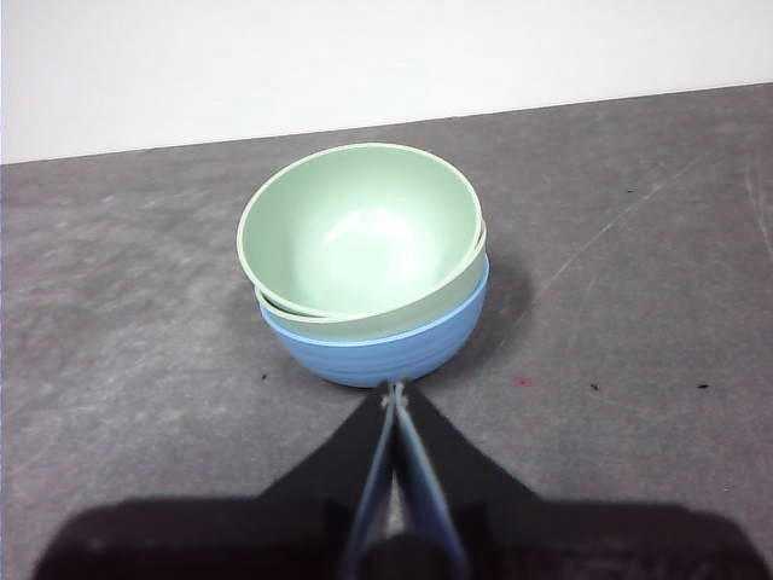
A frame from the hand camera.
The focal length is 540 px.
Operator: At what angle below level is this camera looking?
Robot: Approximately 33°.
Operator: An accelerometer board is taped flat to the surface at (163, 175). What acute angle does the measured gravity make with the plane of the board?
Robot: Approximately 90°.
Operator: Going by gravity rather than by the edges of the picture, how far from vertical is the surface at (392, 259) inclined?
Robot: Approximately 45°.
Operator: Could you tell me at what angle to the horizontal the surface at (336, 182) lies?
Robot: Approximately 86°.
